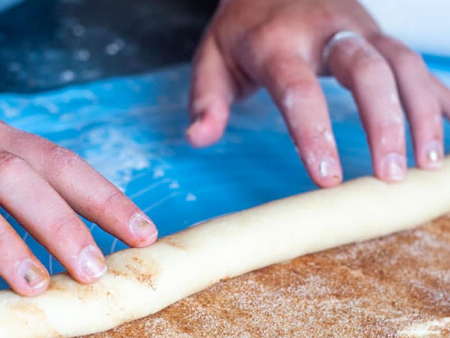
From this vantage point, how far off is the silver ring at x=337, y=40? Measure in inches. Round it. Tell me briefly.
The camera sees the silver ring at x=337, y=40 at a depth of 20 inches.

